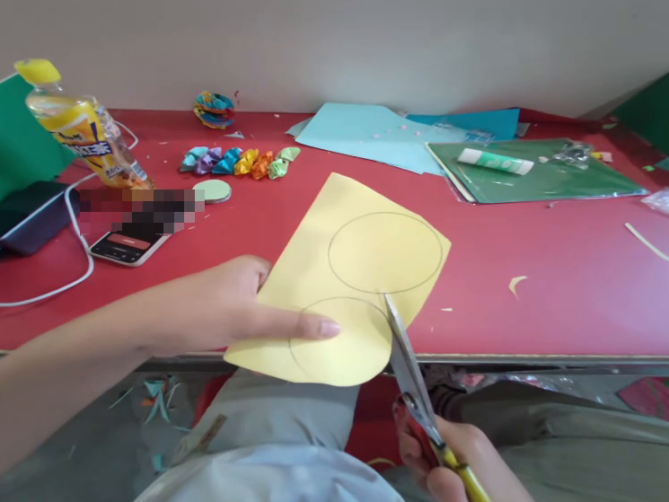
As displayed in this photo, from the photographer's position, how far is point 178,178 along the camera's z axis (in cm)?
43.7

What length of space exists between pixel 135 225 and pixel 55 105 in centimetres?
21.9

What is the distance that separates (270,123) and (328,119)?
124 millimetres

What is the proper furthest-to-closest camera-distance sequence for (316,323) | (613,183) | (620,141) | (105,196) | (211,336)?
1. (620,141)
2. (613,183)
3. (105,196)
4. (316,323)
5. (211,336)

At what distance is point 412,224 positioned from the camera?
16.3 cm

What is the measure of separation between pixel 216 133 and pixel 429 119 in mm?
457

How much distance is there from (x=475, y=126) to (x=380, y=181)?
0.308 metres

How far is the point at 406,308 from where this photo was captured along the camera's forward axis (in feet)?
0.579

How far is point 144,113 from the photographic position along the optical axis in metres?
0.551

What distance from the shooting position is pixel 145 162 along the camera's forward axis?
0.457 meters

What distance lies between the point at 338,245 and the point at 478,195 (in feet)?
1.311

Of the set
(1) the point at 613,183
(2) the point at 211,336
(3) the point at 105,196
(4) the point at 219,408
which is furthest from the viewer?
(1) the point at 613,183

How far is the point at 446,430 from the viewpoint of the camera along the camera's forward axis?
0.216 metres

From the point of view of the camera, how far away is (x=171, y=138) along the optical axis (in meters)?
0.507

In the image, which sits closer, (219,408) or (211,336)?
(211,336)

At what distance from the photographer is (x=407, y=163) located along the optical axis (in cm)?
51.7

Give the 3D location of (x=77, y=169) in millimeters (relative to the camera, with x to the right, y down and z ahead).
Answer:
(-436, -183, 428)

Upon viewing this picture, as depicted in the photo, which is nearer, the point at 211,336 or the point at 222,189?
the point at 211,336

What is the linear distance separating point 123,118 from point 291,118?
356 millimetres

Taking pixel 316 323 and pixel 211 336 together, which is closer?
pixel 211 336

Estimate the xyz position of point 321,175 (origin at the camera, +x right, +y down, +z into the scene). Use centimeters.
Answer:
(-2.5, -17.5, 48.9)

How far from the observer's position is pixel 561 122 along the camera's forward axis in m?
0.666

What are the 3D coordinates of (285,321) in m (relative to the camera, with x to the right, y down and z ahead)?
(-0.025, 0.047, 0.145)
